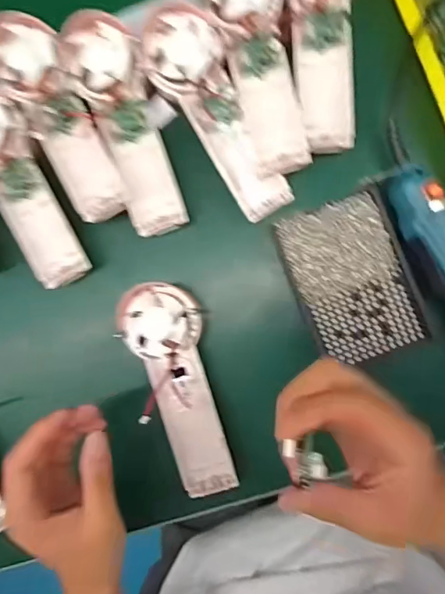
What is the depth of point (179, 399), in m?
0.386
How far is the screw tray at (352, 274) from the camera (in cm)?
40.1
